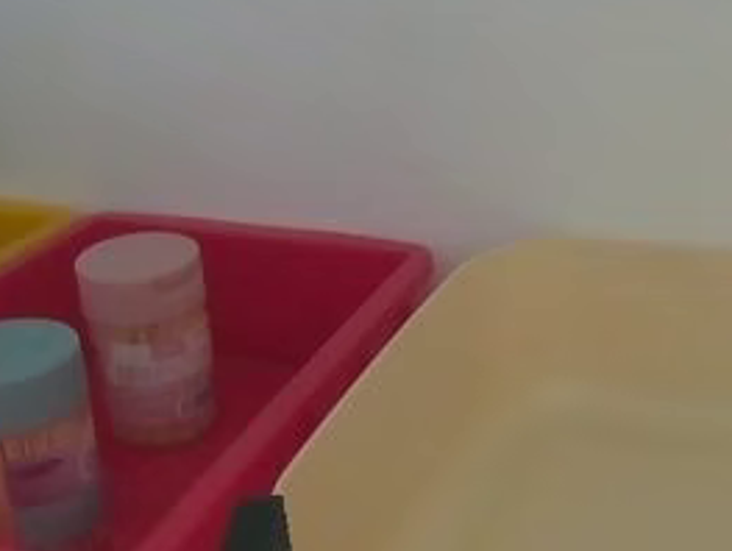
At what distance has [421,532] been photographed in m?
0.398

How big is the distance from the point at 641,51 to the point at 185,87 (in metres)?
0.211

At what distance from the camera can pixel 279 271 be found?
50.8cm

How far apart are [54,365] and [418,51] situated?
0.656 feet

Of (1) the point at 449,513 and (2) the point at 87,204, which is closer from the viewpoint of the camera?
(1) the point at 449,513

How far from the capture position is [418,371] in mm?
398

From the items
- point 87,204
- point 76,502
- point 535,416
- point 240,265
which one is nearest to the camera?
point 76,502

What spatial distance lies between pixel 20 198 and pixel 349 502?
301 millimetres

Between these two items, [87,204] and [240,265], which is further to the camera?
[87,204]

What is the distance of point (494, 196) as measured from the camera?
1.570 feet

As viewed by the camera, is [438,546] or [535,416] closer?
[438,546]

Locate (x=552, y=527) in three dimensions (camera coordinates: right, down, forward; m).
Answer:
(0.071, 0.095, 0.409)

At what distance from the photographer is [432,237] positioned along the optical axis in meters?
0.496

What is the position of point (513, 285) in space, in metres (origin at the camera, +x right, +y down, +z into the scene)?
(0.063, 0.004, 0.460)

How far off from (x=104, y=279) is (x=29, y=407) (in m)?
0.084

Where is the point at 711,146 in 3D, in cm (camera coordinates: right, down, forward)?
(14.0, -5.3, 43.3)

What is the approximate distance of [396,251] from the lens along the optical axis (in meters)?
0.481

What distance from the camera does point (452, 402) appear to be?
432mm

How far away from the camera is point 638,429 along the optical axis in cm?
46.1

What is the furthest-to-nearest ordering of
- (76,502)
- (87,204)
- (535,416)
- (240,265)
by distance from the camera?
(87,204) → (240,265) → (535,416) → (76,502)

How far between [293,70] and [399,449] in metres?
0.191

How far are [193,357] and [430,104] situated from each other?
5.77 inches

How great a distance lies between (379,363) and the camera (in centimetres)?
37.0
